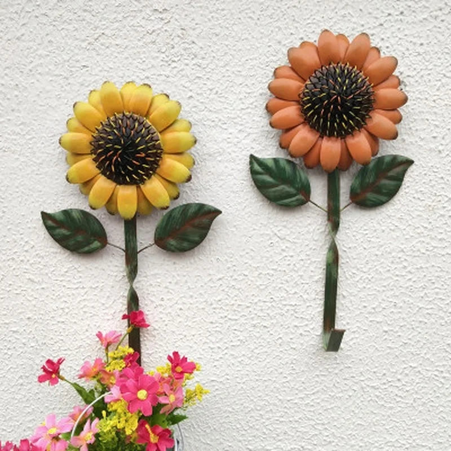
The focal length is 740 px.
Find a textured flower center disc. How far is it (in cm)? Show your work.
Pixel: (336, 100)
Edges: (318, 131), (356, 68)
Apparent size = √((356 − 318)² + (131 − 68)²) = 74 px
True size ≈ 7.0 cm
Distance = focal length × true size ÷ apparent size = 740 × 7.0 ÷ 74 = 70.0 cm
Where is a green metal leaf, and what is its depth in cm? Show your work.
Pixel: (75, 230)
Edges: (40, 216), (106, 242)
Apparent size = √((106 − 40)² + (242 − 216)²) = 71 px
True size ≈ 7.0 cm
Distance = focal length × true size ÷ apparent size = 740 × 7.0 ÷ 71 = 73.0 cm
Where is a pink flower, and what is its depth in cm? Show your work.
Pixel: (140, 393)
Edges: (128, 368), (149, 414)
Apparent size = √((149 − 128)² + (414 − 368)²) = 51 px
True size ≈ 4.5 cm
Distance = focal length × true size ÷ apparent size = 740 × 4.5 ÷ 51 = 65.3 cm
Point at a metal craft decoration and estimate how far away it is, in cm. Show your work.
Pixel: (333, 136)
Edges: (326, 350), (340, 34)
Apparent size = √((340 − 326)² + (350 − 34)²) = 316 px
True size ≈ 30.5 cm
Distance = focal length × true size ÷ apparent size = 740 × 30.5 ÷ 316 = 71.4 cm
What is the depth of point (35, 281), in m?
0.751
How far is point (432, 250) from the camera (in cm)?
75.4
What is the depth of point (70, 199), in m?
0.741
